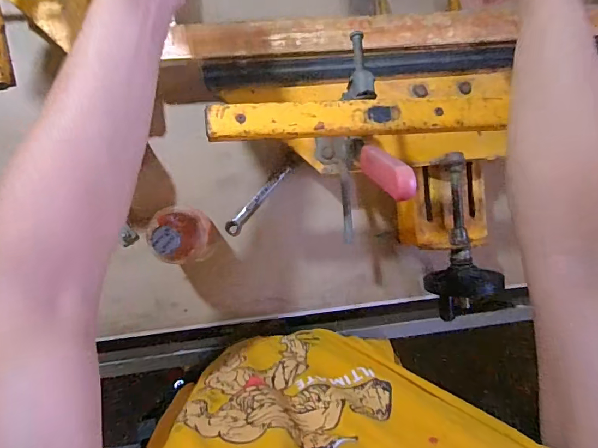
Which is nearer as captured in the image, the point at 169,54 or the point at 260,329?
the point at 169,54

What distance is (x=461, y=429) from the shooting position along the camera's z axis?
0.293m

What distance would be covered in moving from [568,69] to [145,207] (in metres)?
0.488

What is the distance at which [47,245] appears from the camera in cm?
27.3

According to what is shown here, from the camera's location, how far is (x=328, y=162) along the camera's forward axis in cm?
54.6

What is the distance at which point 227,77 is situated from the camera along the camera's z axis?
52.2 cm

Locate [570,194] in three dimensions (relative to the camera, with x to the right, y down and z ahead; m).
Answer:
(0.198, -0.022, 0.313)

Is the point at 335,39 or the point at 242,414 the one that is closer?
the point at 242,414

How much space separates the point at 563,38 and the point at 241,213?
406 millimetres

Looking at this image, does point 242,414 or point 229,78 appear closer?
point 242,414

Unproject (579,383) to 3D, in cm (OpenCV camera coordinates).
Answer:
(18.1, 10.3, 27.8)

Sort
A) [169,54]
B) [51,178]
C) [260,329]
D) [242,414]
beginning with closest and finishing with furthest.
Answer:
[51,178], [242,414], [169,54], [260,329]

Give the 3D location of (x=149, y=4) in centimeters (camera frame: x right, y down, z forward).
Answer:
(-10.8, -15.8, 31.0)

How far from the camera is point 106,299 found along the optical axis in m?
0.562

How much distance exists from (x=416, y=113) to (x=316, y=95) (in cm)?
18.0

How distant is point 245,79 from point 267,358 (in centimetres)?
33.0

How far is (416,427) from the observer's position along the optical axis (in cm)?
30.6

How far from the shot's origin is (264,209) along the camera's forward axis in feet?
1.955

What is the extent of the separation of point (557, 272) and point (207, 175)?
435 millimetres

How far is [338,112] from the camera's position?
0.389 m

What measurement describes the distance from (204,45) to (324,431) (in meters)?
0.428

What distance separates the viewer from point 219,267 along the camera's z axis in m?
0.589

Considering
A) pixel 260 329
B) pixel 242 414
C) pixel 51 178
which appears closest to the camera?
pixel 51 178
